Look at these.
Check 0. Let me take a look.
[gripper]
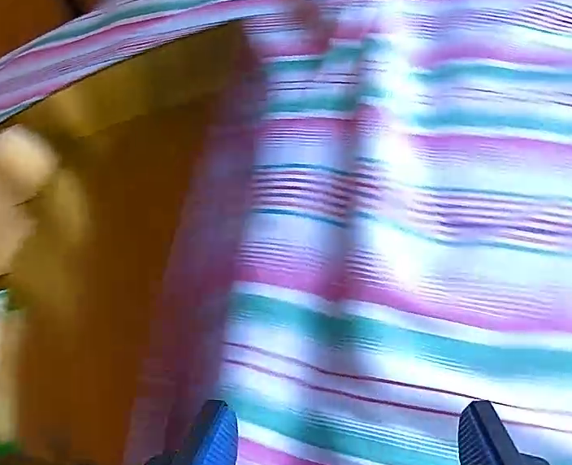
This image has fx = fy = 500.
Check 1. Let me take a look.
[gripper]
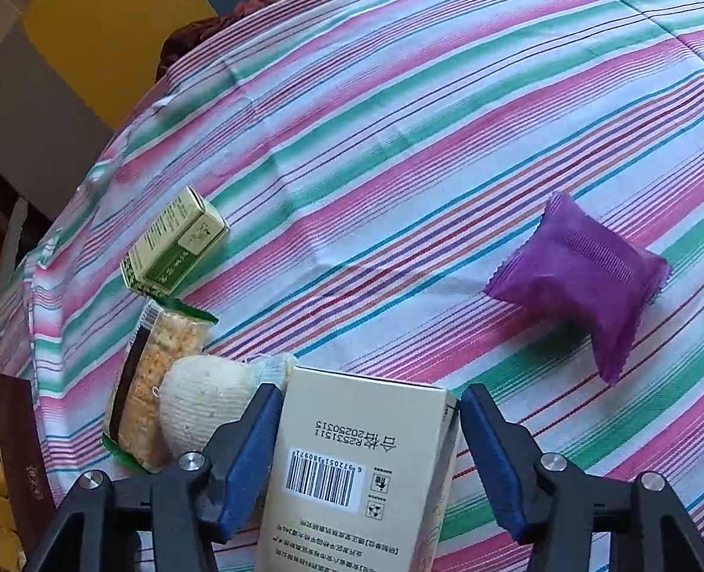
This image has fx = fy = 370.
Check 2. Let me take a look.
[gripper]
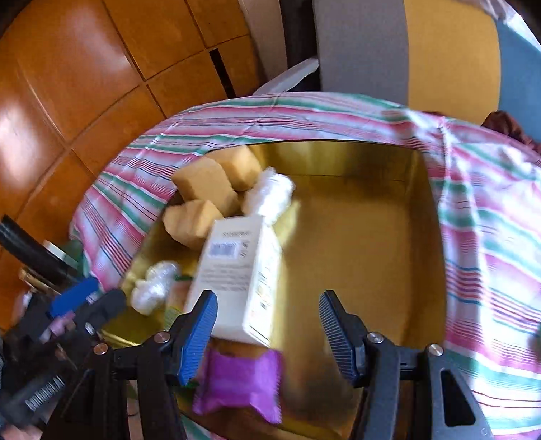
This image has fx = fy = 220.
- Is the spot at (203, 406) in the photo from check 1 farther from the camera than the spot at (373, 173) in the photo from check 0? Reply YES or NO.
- NO
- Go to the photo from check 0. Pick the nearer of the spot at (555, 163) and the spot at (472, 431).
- the spot at (472, 431)
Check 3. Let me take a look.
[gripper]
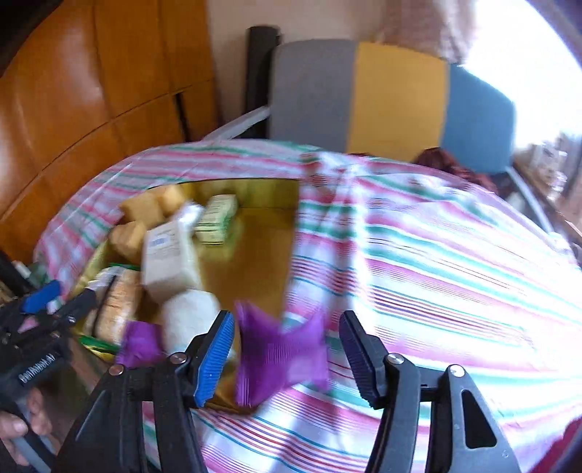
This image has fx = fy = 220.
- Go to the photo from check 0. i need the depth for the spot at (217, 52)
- 32.3 cm
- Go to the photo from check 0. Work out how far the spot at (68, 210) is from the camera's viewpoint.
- 33.7 cm
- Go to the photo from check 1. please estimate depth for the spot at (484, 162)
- 17.0 cm
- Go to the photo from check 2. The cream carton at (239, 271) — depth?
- 15.3 cm
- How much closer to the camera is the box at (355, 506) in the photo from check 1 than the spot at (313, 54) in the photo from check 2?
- 68.4 cm
